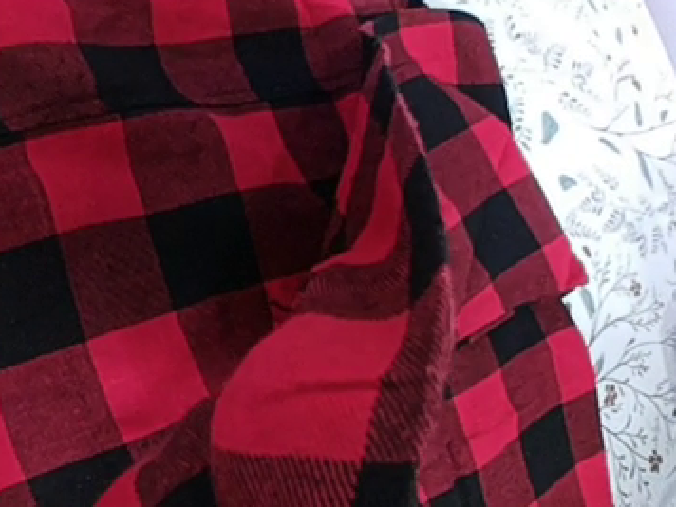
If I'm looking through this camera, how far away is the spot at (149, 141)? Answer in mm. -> About 245 millimetres.
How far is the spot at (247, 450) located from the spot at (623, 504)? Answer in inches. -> About 14.9 inches.
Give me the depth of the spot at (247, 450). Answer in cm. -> About 8.9 centimetres.
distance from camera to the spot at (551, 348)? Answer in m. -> About 0.353 metres.
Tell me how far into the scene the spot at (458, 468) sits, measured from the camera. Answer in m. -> About 0.299 metres.
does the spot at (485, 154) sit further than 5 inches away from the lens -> Yes.
